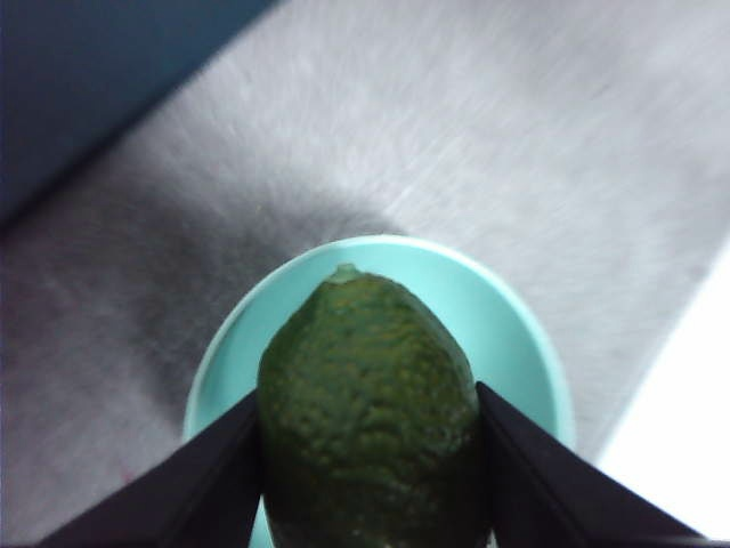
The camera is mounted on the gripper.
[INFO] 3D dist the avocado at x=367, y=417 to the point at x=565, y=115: 22.3 cm
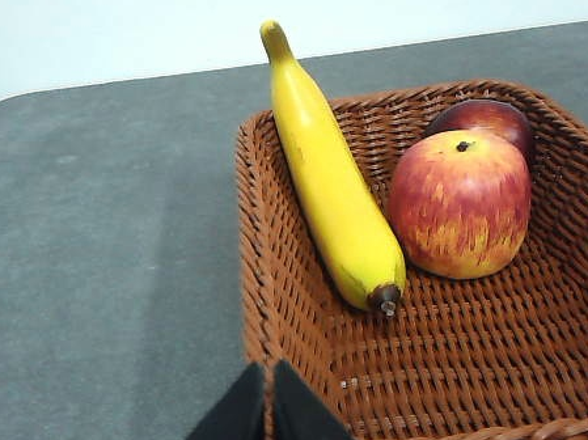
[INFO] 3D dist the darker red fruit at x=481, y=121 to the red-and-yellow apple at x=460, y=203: 7.6 cm
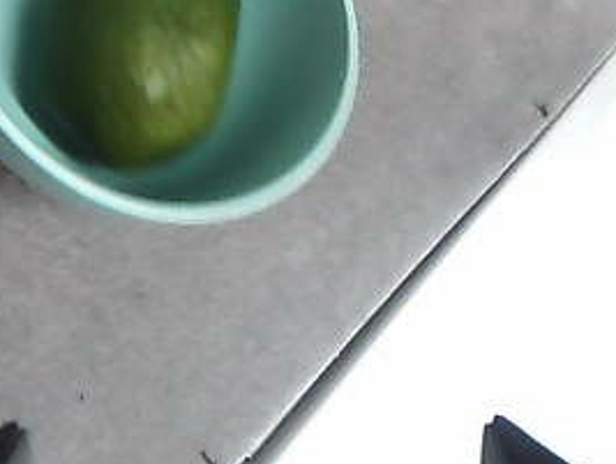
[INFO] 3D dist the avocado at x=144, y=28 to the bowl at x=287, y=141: 5.6 cm
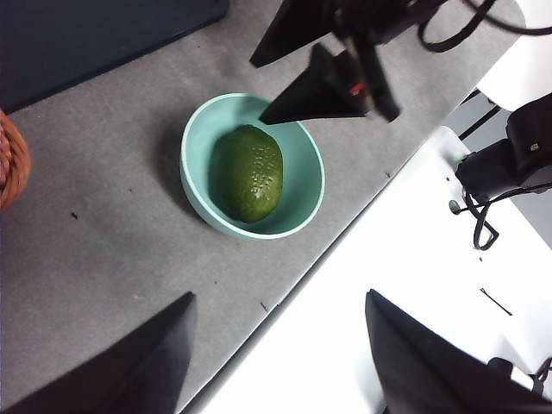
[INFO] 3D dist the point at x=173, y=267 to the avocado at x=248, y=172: 9.3 cm
